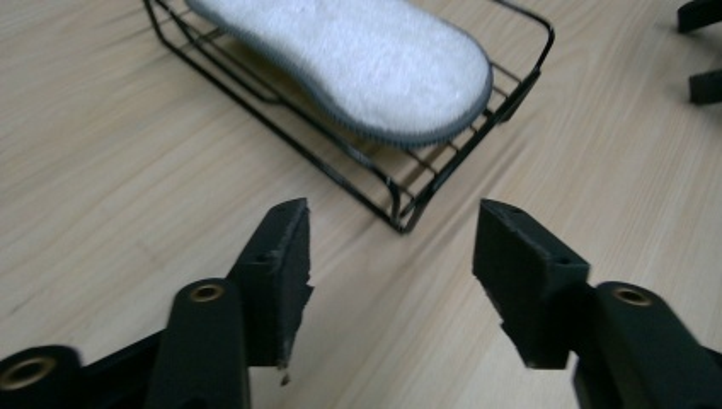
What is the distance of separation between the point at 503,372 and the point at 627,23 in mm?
332

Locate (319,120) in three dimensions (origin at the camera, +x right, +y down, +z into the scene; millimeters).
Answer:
(-24, -49, 215)

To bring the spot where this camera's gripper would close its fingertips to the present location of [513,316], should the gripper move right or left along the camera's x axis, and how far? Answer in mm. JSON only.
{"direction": "right", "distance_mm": 24}

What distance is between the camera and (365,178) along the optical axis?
199 mm

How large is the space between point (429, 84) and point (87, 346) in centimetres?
17.7

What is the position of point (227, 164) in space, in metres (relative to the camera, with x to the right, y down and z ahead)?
(-0.070, -0.021, 0.192)

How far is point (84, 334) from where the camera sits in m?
0.144

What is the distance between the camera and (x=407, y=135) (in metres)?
0.156

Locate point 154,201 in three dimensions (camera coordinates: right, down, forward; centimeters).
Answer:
(-9.9, -0.1, 17.6)

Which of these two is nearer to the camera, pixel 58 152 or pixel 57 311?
pixel 57 311

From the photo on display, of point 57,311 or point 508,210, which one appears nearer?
point 508,210

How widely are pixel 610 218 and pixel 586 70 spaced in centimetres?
13.3

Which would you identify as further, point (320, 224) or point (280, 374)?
point (320, 224)

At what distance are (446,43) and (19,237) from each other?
0.213 m

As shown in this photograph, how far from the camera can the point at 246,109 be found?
0.212 m

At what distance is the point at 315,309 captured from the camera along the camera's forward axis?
0.529 feet

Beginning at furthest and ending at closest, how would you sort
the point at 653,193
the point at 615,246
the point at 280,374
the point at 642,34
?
the point at 642,34 > the point at 653,193 > the point at 615,246 > the point at 280,374

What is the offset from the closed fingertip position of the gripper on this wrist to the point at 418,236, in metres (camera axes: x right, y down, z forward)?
(0.019, 0.008, 0.072)

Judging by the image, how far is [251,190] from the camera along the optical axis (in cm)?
18.7

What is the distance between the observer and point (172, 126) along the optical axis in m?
0.200

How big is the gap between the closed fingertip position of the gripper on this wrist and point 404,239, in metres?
0.072

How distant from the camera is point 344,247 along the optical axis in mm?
177

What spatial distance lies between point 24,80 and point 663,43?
1.514 feet

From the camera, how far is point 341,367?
151 mm

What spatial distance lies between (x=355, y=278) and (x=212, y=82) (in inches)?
5.70

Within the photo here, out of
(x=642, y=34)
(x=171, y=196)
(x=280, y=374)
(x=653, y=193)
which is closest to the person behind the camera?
(x=280, y=374)

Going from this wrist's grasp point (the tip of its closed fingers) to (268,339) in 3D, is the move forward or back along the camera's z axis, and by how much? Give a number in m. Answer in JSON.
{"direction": "back", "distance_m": 0.040}
